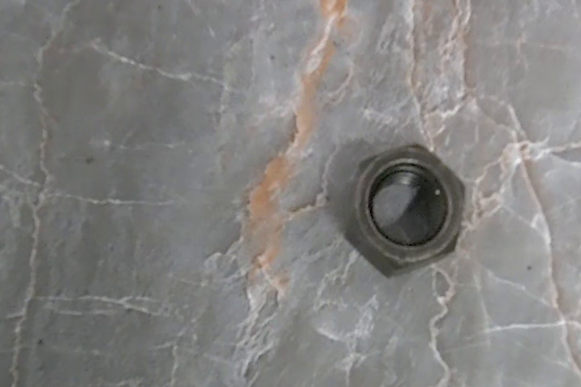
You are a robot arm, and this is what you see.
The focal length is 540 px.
Panning which way, left or right, would be a mistake if you want the black nut at (409, 195) centred in the shot?
[A] right
[B] left
[B]
To get rid of the black nut at (409, 195) with a single half-width crop, which side should I cut away, right or left?
[A] right
[B] left
[A]
